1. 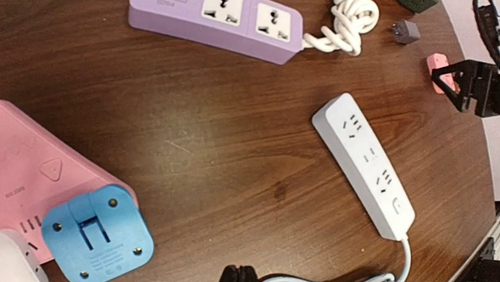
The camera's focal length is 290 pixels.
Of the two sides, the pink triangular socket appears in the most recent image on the left.
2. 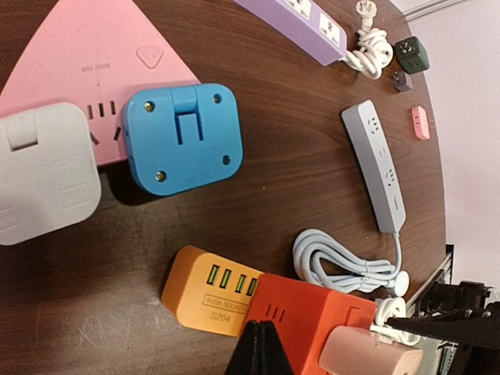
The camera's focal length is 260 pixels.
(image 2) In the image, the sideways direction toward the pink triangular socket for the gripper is left.
